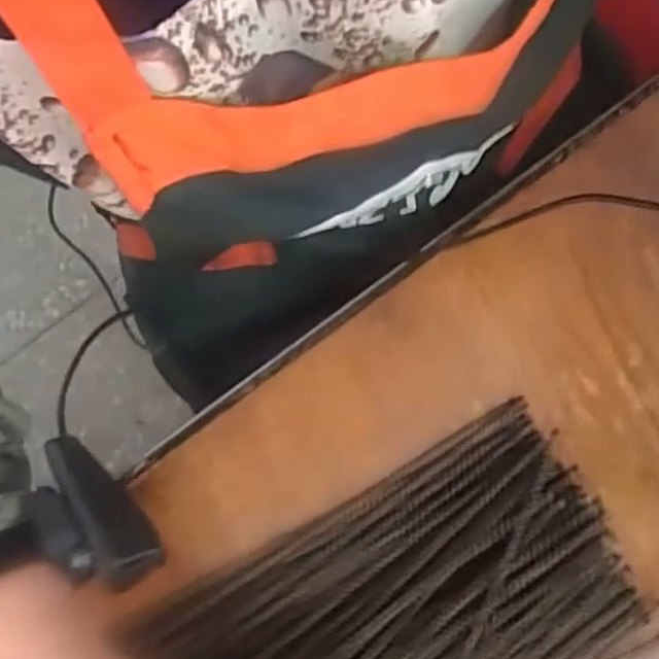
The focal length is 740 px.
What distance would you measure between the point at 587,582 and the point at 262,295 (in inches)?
10.08

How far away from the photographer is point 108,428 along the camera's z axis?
42.22 inches

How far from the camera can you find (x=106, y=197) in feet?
1.018

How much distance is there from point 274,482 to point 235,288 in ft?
0.471

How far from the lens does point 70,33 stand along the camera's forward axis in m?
0.215

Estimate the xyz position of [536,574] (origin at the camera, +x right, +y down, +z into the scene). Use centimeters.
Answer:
(10.2, 12.0, 36.0)

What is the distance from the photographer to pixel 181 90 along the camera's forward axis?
24.2 centimetres

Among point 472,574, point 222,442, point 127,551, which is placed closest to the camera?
point 127,551

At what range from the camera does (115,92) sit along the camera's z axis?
0.769 feet

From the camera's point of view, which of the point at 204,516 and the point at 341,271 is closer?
the point at 204,516

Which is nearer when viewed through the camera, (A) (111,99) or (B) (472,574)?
(A) (111,99)

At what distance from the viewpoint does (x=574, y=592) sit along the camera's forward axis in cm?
36.1

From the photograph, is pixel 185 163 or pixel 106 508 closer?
pixel 185 163

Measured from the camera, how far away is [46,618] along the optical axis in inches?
11.23

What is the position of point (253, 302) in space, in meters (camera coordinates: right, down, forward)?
(-0.049, -0.018, 0.482)

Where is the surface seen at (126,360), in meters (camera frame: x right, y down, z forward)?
(-0.305, 0.047, 1.108)

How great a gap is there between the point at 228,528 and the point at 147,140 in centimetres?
21.4

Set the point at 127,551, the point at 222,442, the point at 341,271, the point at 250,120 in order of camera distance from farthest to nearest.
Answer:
the point at 341,271 > the point at 222,442 > the point at 127,551 > the point at 250,120

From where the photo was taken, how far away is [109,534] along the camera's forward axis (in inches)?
12.09

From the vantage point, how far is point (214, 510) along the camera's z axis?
1.275 feet

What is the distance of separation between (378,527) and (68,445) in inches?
6.20

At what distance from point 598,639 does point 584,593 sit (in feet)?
0.079

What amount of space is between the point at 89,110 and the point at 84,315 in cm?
94.8
